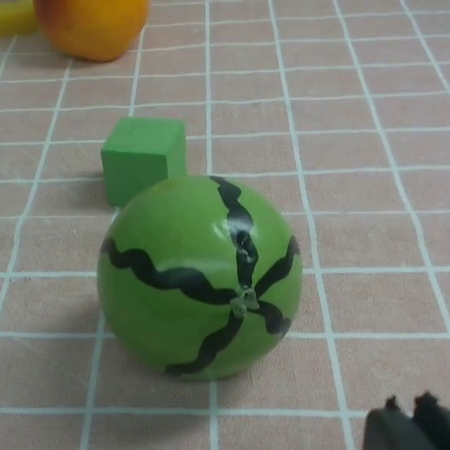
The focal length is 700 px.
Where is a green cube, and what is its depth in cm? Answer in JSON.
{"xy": [144, 161], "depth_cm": 33.7}
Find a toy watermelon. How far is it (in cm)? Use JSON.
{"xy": [199, 260], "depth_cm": 22.5}
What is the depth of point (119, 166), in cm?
34.4
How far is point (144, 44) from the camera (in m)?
0.50
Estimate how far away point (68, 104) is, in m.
0.45
